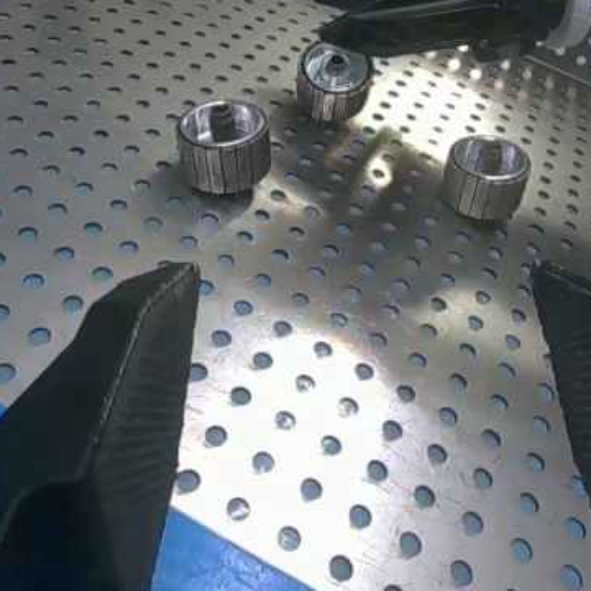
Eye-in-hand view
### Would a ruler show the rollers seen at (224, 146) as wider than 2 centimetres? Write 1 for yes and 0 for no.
1

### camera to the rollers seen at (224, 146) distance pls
In camera coordinates, the rollers seen at (224, 146) has a depth of 9.5 inches.

